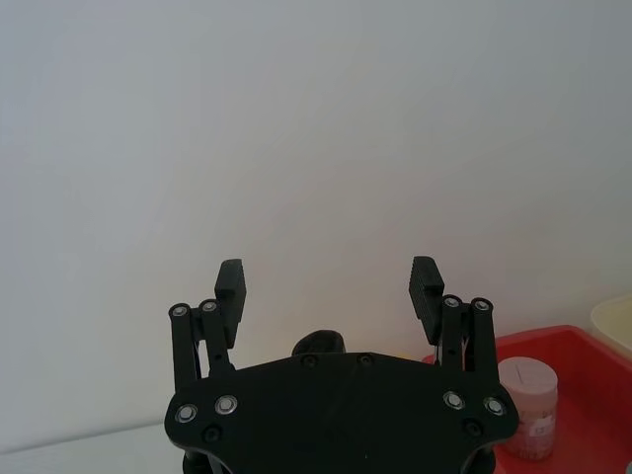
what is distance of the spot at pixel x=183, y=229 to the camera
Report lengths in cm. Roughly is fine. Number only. 42
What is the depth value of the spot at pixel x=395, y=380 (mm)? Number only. 105
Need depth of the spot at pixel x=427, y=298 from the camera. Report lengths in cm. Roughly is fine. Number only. 15
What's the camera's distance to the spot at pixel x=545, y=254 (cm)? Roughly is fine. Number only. 48
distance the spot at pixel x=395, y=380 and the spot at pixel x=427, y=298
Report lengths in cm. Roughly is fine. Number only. 6
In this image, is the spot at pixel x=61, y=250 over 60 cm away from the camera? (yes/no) no
